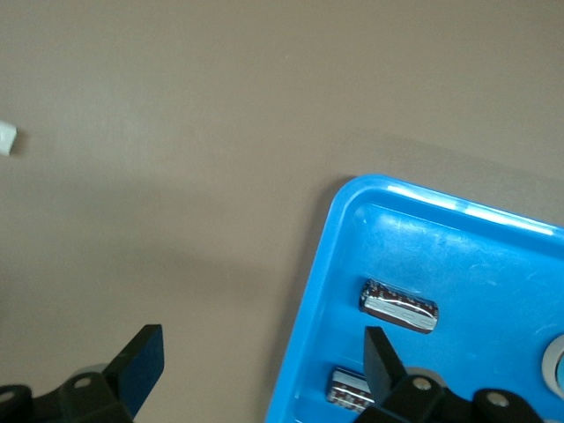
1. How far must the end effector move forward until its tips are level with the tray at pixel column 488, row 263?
143 mm forward.
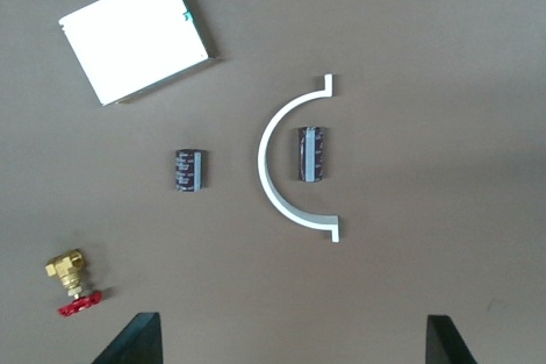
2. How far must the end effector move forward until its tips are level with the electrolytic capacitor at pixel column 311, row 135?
357 mm forward.
